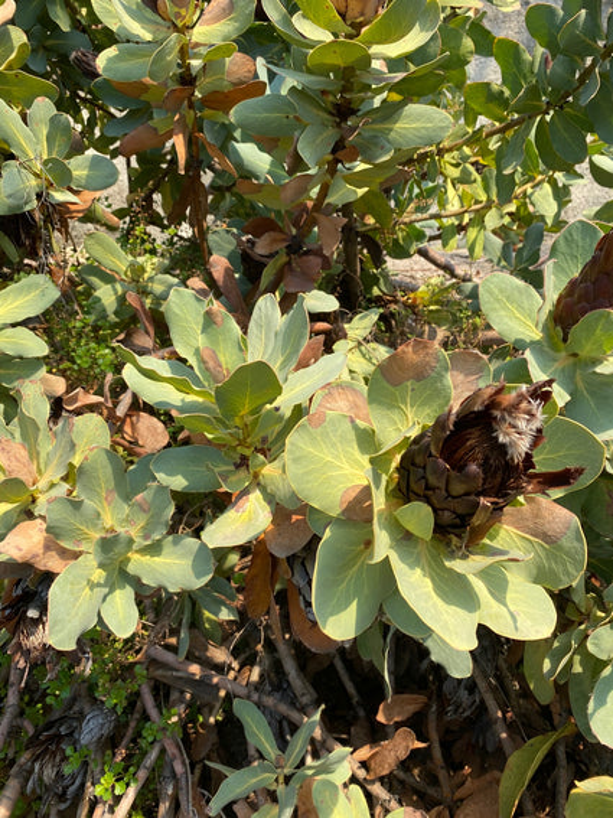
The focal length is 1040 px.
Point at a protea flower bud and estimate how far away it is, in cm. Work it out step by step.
Pixel: (481, 460)
Endpoints: (430, 505), (553, 381)
Size in pixels = sqrt((553 - 430)**2 + (505 - 381)**2) = 175 px
Actual size ~ 10.4 cm
Distance = focal length * actual size / size in pixels = 1040 * 10.4 / 175 = 61.8 cm
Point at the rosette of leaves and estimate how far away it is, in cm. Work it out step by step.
Pixel: (407, 534)
Endpoints: (320, 393), (537, 638)
Size in pixels = sqrt((537 - 320)**2 + (638 - 393)**2) = 327 px
Actual size ~ 21.0 cm
Distance = focal length * actual size / size in pixels = 1040 * 21.0 / 327 = 66.8 cm
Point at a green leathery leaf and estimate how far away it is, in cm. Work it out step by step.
Pixel: (348, 580)
Endpoints: (346, 638), (349, 521)
Size in pixels = sqrt((349 - 346)**2 + (638 - 521)**2) = 117 px
Actual size ~ 7.5 cm
Distance = focal length * actual size / size in pixels = 1040 * 7.5 / 117 = 66.7 cm
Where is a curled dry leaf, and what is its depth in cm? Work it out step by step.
Pixel: (388, 752)
Endpoints: (356, 761), (416, 737)
Size in pixels = sqrt((416 - 356)**2 + (761 - 737)**2) = 65 px
Actual size ~ 5.3 cm
Distance = focal length * actual size / size in pixels = 1040 * 5.3 / 65 = 84.8 cm
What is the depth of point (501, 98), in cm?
99.7
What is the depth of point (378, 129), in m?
0.803
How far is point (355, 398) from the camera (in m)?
0.711
